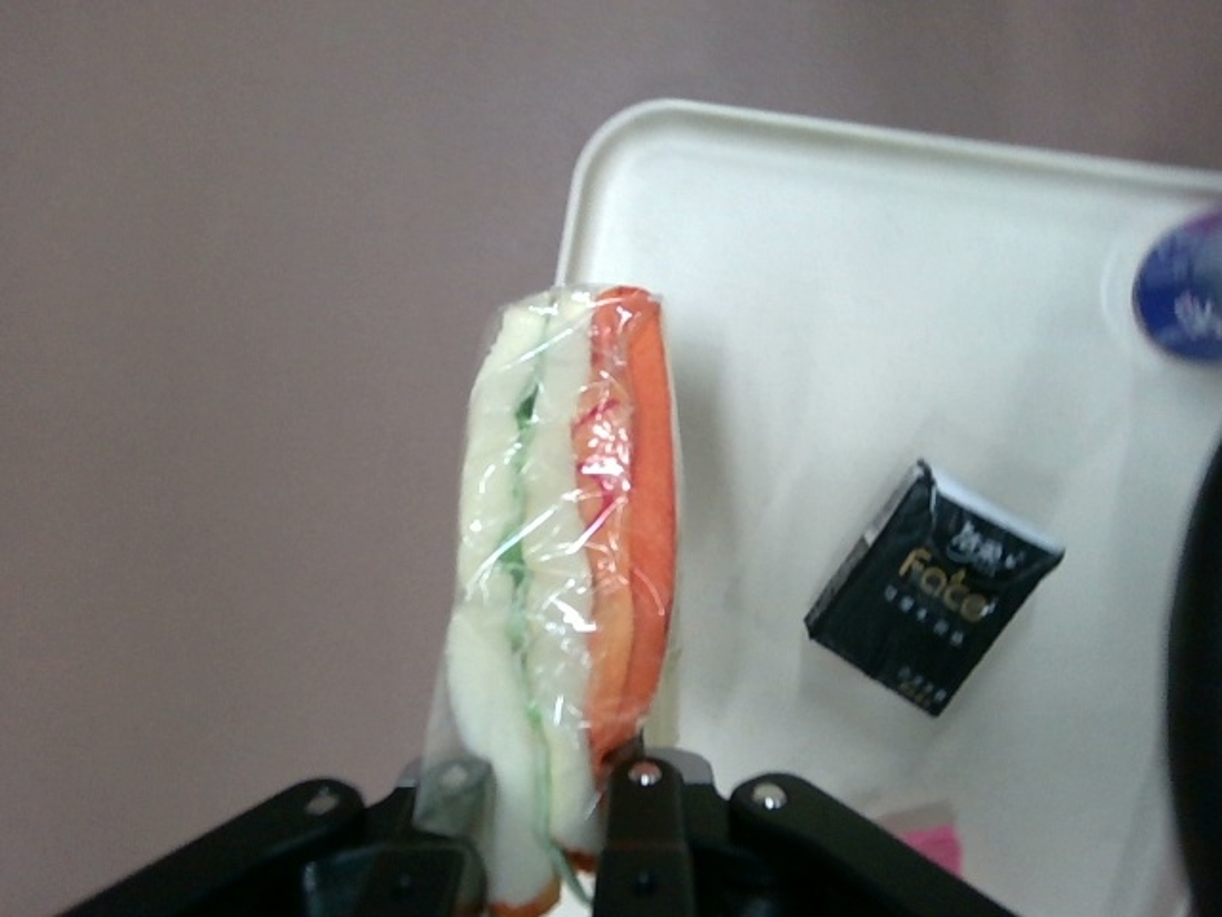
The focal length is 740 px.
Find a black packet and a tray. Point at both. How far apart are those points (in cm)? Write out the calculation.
Black packet: at (932, 583), depth ≈ 24.0 cm
Tray: at (764, 381), depth ≈ 27.3 cm
Difference in the image plane ≈ 8.5 cm
Depth difference = 27.3 - 24.0 = 3.3 cm
Straight-line distance = √(difference in the image plane² + depth difference²) = √(8.5² + 3.3²) = 9.1 cm
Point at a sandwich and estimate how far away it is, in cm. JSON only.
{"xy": [562, 591], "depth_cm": 12.7}
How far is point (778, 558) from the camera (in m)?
0.28
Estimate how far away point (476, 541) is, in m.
0.14
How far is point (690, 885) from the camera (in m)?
0.08
